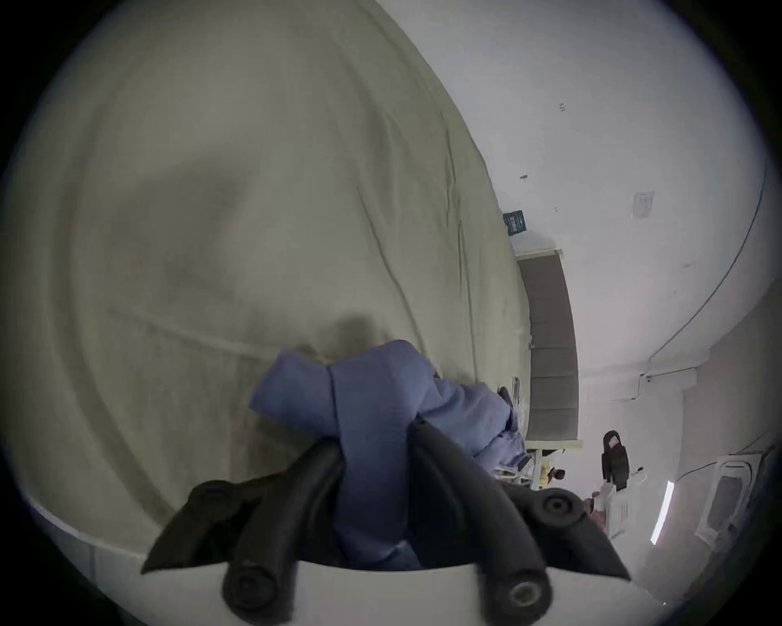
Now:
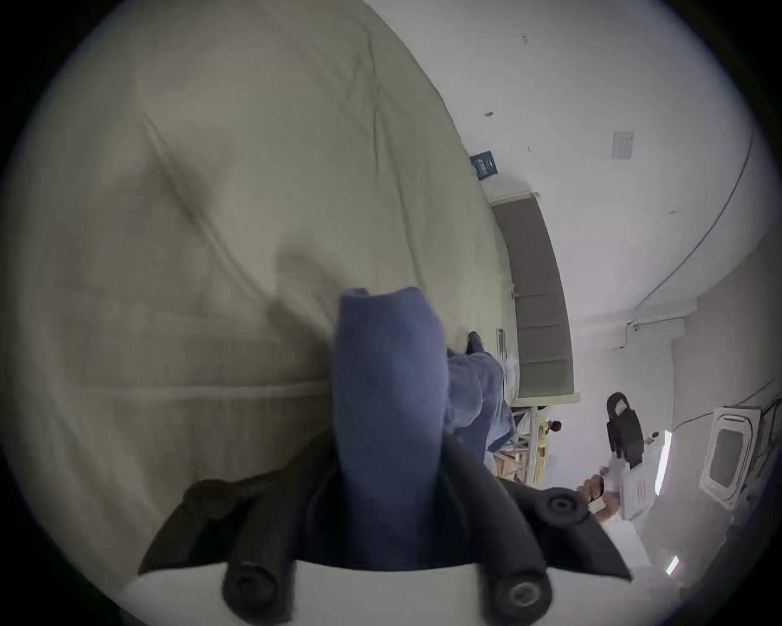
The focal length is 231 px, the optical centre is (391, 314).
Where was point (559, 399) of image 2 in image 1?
[562, 444]
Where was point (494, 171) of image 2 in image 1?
[523, 229]
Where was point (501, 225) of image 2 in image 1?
[525, 278]
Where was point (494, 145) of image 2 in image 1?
[525, 205]
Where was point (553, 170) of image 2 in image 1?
[577, 229]
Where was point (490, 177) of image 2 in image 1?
[519, 234]
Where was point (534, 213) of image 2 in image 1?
[557, 269]
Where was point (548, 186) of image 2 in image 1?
[571, 243]
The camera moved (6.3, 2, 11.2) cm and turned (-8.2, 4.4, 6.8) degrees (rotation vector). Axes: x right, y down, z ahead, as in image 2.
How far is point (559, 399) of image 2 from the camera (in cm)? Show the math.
In image 1: (562, 444)
Lens distortion: too large to triangulate
Depth ~ 81.2 cm
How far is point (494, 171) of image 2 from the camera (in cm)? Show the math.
In image 1: (523, 229)
Lens distortion: too large to triangulate
Depth ~ 107.6 cm
